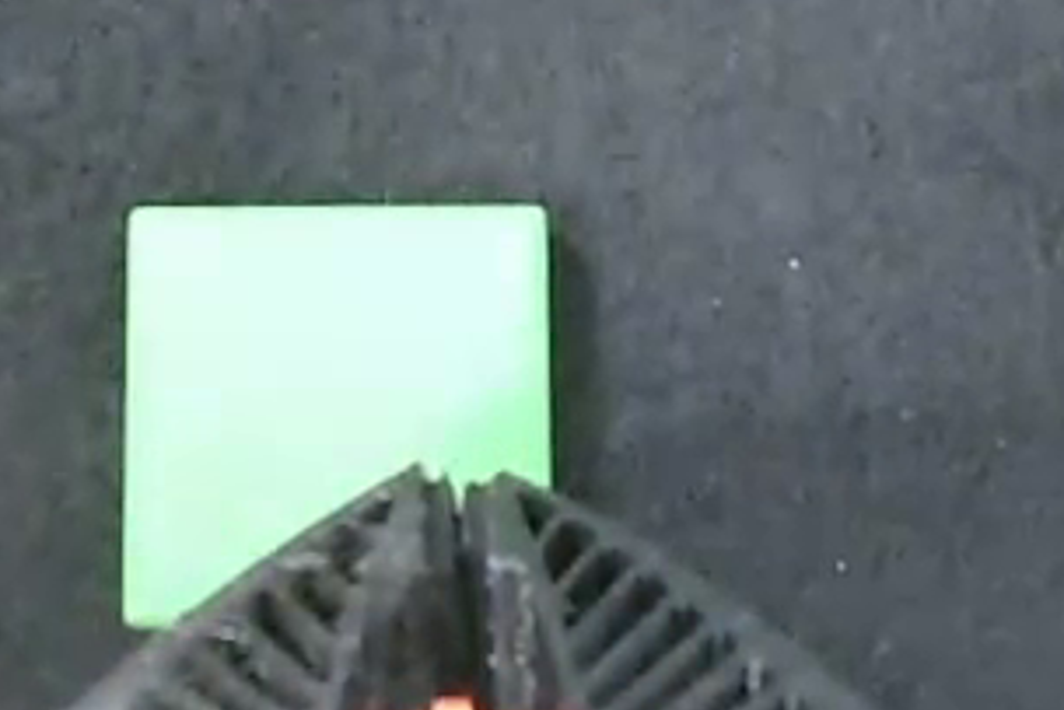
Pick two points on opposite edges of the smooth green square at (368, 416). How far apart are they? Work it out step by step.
True span ≈ 3.6 cm
Edge pixels: (127, 416), (551, 416)
Span in pixels = 551 - 127 = 424 px
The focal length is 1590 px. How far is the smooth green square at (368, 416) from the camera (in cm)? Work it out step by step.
Depth = focal length * true span / span in pixels = 1590 * 3.6 / 424 = 13.5 cm
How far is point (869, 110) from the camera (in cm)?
15.1
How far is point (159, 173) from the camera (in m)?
0.146
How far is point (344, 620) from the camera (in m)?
0.107
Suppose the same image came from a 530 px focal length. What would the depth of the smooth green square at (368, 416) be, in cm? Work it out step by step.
Depth = focal length * true span / span in pixels = 530 * 3.6 / 424 = 4.5 cm
